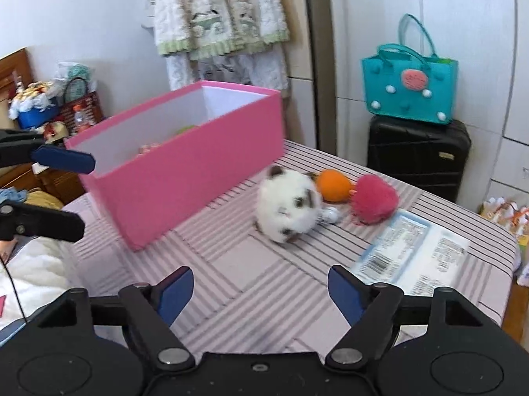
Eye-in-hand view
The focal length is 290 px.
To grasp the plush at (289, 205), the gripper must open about 2.8 inches.
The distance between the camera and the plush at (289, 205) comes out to 11.2 inches.
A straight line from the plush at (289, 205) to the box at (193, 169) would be 5.3 inches long.
